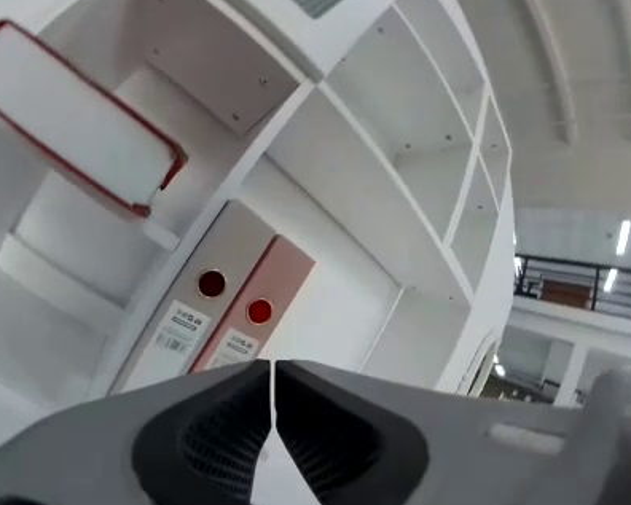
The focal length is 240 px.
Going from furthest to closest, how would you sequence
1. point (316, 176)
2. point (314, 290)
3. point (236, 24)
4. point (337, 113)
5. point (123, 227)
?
point (314, 290), point (316, 176), point (123, 227), point (337, 113), point (236, 24)

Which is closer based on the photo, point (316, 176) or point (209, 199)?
point (209, 199)

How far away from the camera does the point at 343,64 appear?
0.518 meters

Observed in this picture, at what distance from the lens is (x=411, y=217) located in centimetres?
43.3

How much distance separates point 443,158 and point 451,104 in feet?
0.483

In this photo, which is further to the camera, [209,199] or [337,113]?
[337,113]

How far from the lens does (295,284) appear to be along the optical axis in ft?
0.880

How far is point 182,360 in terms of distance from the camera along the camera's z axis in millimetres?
203

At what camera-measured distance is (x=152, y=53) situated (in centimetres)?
27.8

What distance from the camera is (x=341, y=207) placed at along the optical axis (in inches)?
21.47

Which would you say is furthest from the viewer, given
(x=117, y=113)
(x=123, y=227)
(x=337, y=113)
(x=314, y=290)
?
(x=314, y=290)

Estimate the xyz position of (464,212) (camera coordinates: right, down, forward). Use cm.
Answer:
(52.5, -13.4, 79.8)

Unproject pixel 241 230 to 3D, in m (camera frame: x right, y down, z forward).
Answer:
(-0.071, -0.022, 0.224)

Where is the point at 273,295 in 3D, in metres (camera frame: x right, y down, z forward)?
(-0.045, 0.047, 0.254)

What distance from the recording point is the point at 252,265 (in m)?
0.234

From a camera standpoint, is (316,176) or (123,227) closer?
(123,227)

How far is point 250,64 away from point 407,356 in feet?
2.605

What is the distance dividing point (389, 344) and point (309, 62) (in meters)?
0.770

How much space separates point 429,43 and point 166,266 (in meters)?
0.930

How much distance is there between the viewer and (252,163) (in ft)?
0.762

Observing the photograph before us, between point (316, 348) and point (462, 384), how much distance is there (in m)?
1.471

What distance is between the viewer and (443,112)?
519 mm

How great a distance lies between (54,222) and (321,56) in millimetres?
501
